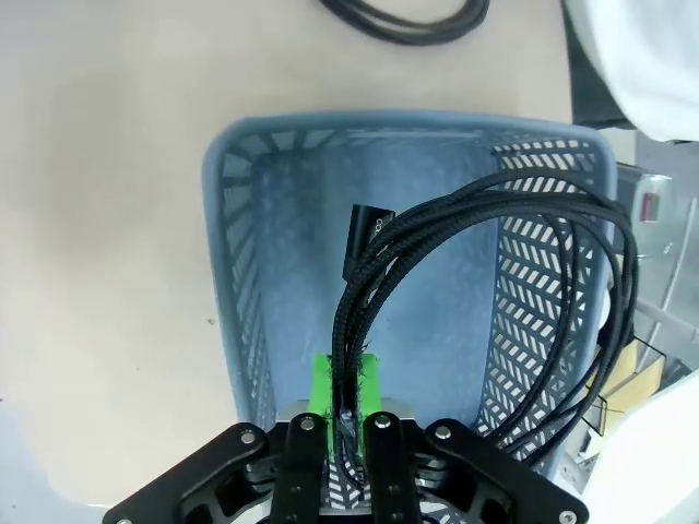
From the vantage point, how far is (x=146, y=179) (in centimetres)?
26.2

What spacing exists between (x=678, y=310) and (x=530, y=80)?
2196 mm

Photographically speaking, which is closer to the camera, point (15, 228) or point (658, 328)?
point (15, 228)

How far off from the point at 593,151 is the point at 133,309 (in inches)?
13.62

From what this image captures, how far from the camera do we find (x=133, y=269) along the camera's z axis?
0.913 feet

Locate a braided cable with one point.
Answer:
(463, 211)

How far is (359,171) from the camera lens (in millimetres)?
288

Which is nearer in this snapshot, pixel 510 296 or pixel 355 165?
pixel 355 165

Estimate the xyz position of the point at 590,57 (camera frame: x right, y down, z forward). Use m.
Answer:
(0.228, -0.204, 0.286)

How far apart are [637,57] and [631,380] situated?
1629 mm

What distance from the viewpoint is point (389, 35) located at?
25.5 cm

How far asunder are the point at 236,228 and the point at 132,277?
14.0cm

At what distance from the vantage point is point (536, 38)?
0.282 meters

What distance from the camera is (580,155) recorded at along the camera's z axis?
0.677ft

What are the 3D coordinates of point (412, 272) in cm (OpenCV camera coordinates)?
(5.1, 0.0, 31.7)

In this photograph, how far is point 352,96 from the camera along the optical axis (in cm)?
27.4

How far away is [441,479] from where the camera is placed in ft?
0.309

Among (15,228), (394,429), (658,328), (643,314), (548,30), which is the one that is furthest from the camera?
(658,328)
